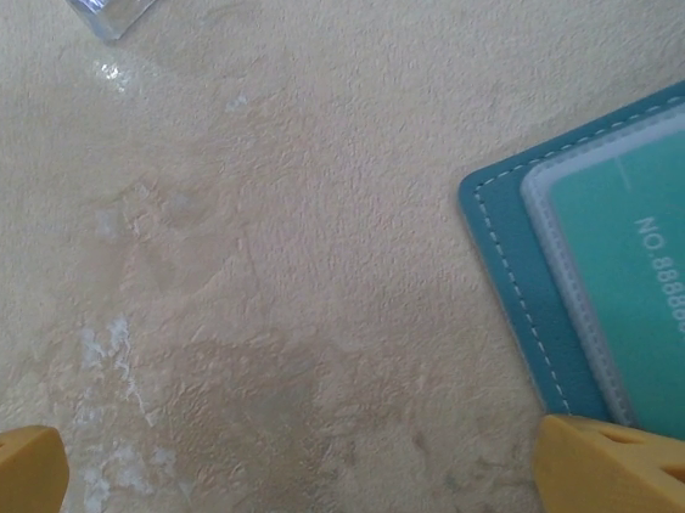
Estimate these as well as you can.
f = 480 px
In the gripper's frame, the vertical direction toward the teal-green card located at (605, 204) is up.
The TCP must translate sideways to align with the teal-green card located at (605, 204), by 6 cm right.
